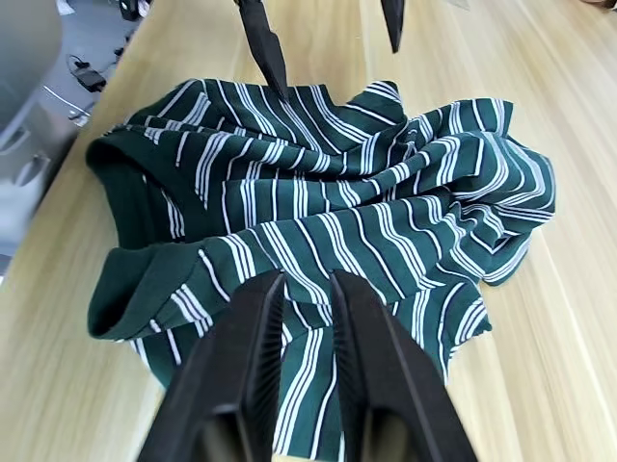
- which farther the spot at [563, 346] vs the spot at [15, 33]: spot at [563, 346]
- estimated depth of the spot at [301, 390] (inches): 6.6
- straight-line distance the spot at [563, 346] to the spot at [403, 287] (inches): 5.6
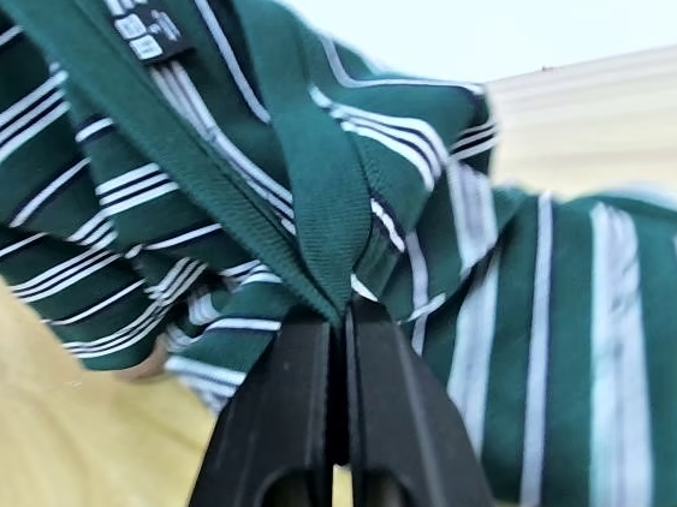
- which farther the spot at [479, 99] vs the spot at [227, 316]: spot at [479, 99]
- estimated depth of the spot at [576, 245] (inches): 5.6
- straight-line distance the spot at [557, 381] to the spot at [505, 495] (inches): 1.6
